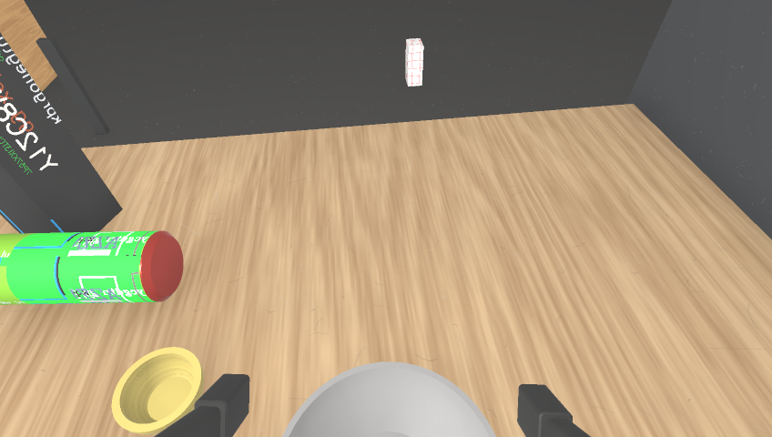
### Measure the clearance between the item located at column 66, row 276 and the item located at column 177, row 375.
0.043 m.

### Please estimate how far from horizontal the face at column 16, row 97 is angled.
90°.

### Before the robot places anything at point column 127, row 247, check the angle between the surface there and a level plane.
7°.

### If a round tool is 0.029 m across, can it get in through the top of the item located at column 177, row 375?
Yep.

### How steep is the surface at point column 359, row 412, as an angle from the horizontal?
42°.

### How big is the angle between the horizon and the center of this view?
46°.

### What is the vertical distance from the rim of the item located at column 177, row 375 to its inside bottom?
0.019 m.

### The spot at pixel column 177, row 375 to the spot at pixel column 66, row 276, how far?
0.104 m.

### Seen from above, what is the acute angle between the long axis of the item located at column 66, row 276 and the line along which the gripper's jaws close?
2°.

